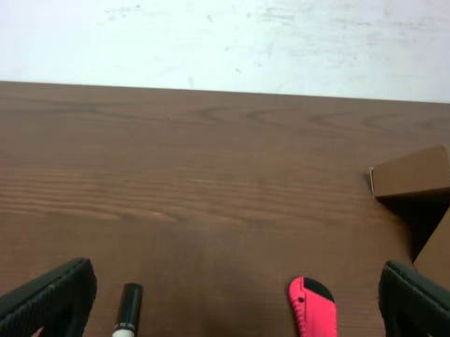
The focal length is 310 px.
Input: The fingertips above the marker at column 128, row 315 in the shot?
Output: Yes
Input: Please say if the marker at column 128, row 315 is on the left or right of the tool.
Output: Left
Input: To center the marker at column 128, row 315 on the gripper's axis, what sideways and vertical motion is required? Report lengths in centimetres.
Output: Left: 7.8 cm; down: 12.7 cm
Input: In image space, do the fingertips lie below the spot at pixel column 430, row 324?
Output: No
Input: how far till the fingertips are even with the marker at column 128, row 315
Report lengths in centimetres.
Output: 8.5 cm
